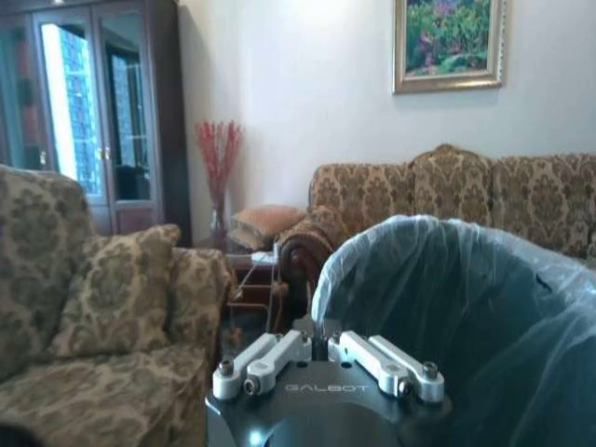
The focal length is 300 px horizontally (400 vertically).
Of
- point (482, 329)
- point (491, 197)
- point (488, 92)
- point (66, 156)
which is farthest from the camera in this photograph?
point (66, 156)

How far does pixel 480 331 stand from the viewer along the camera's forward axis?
27.1 cm

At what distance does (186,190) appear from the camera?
2.740 metres

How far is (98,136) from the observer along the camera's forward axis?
2423 mm

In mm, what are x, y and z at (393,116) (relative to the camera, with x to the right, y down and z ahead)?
(748, -653, 2430)

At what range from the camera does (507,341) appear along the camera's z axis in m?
0.261

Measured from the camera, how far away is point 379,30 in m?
2.394

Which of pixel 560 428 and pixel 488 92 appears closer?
pixel 560 428

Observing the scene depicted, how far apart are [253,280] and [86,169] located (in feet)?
5.709

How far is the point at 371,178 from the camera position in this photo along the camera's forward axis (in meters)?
2.216

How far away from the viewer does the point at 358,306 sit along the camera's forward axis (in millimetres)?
251

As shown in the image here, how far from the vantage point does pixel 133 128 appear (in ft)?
7.842

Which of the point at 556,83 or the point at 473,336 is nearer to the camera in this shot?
the point at 473,336

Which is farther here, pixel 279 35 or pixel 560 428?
pixel 279 35

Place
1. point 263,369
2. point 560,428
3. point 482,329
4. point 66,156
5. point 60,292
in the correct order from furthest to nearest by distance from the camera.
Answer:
point 66,156
point 60,292
point 482,329
point 560,428
point 263,369

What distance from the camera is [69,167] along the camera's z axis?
2.498 meters

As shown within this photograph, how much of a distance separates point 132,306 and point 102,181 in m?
1.746

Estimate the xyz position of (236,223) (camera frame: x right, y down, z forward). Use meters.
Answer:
(-0.489, -0.006, 2.293)

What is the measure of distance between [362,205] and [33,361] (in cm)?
186.2

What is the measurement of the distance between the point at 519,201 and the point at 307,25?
1.861 m

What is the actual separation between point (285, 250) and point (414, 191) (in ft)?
3.502

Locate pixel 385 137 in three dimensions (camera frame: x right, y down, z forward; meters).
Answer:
(0.687, -0.534, 2.453)

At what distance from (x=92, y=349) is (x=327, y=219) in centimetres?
124.4
